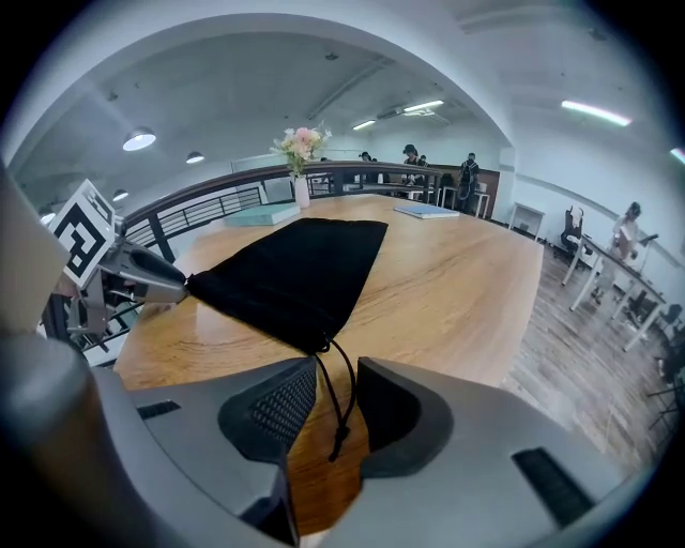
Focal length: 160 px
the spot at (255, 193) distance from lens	458.7 cm
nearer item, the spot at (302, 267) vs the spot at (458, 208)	The spot at (302, 267)
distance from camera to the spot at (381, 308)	15.9 cm
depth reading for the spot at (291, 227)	38.2 cm
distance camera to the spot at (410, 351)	11.8 cm
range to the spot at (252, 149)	384.3 cm
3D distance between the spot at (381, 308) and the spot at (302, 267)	12.0 cm
